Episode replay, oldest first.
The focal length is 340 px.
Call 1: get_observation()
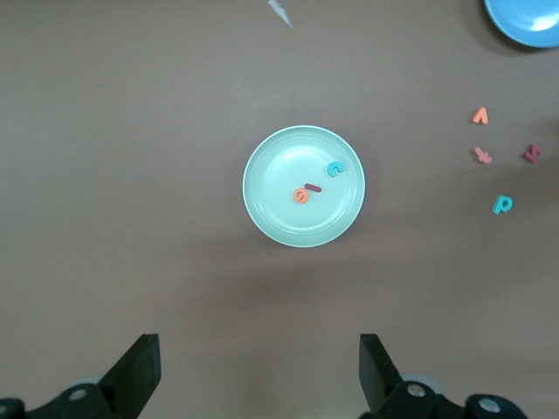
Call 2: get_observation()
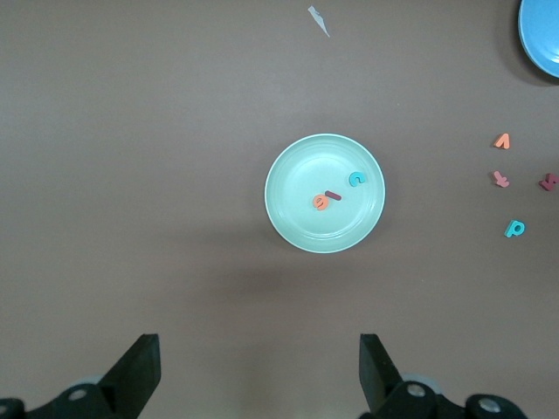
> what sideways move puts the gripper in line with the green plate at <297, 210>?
Right by 3.5 cm.
